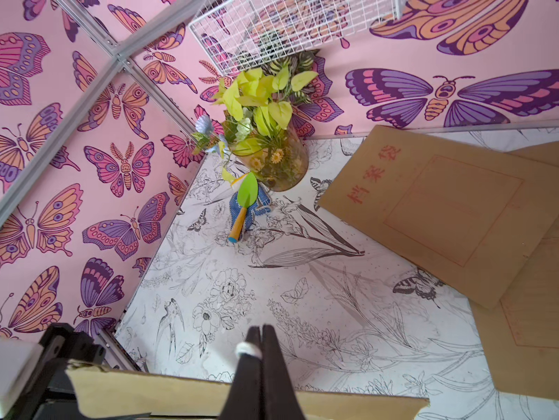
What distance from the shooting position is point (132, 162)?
2.519 ft

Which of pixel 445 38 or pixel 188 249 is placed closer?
pixel 445 38

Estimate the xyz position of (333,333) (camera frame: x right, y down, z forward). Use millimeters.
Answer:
(96, 210, 445)

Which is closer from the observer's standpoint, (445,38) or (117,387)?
(117,387)

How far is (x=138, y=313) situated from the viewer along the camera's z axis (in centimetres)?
70.5

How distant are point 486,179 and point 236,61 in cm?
56.3

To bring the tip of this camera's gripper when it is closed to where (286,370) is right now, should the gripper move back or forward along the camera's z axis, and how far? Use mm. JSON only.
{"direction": "back", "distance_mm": 22}

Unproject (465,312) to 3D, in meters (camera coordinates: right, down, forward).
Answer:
(0.276, 0.142, 0.381)

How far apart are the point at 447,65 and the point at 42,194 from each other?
3.177 feet

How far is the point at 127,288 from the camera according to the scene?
80.3 cm

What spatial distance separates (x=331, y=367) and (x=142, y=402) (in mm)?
359

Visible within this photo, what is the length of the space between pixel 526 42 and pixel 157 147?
36.77 inches

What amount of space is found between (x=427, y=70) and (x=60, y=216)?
0.950 metres

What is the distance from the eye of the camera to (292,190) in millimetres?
634

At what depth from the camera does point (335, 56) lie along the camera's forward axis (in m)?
0.487

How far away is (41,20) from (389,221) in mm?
952

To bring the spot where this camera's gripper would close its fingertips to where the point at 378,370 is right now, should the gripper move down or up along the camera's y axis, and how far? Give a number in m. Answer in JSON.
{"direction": "down", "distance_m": 0.189}

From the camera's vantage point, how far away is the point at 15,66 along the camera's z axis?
517 millimetres

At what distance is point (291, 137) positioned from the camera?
560mm

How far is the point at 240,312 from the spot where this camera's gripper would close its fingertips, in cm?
49.0

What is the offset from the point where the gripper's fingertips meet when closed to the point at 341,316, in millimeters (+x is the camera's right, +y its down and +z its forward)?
(119, 135, 354)

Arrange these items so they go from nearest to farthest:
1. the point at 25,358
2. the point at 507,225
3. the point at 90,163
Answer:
the point at 25,358, the point at 507,225, the point at 90,163

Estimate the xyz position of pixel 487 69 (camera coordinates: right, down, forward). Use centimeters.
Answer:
(34.6, -21.9, 42.3)

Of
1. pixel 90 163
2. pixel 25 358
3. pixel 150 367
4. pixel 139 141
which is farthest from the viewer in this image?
pixel 139 141

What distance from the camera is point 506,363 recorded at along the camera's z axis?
0.338 meters

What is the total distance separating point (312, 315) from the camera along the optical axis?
0.473 metres
